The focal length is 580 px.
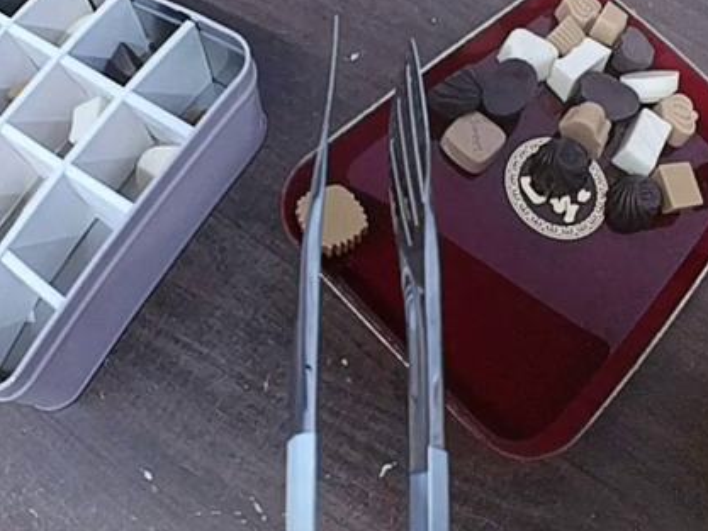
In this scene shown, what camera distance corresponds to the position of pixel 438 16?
1.005 ft

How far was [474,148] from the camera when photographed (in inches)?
10.46

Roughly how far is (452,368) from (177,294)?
12.7cm

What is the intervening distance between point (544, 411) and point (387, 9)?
0.756 ft

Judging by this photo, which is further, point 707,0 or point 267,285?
point 707,0

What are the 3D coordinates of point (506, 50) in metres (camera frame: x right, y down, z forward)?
(0.081, -0.114, 0.282)

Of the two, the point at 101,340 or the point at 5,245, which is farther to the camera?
the point at 101,340

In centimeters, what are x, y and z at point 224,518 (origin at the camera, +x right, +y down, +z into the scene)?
(-5.4, 10.7, 22.3)

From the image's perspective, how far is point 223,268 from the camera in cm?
25.7

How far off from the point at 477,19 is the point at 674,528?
0.291 meters

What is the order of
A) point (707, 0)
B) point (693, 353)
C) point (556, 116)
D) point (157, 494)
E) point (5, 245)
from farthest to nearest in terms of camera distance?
point (707, 0) > point (556, 116) > point (693, 353) > point (157, 494) > point (5, 245)

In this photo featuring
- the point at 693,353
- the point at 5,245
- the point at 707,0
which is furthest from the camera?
the point at 707,0

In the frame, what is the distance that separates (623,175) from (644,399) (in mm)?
115

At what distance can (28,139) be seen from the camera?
21.8 centimetres

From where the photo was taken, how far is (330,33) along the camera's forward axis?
300 millimetres

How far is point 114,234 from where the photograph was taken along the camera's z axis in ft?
0.653

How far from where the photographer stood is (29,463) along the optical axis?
0.225 m

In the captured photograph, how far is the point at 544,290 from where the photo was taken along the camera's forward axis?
0.257m

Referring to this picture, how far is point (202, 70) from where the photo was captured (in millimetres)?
268

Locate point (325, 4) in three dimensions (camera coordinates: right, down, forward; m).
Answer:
(-0.017, -0.149, 0.306)

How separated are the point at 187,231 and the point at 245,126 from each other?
0.054 metres

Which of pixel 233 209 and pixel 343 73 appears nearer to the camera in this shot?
pixel 233 209

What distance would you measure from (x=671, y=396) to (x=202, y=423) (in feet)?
0.714
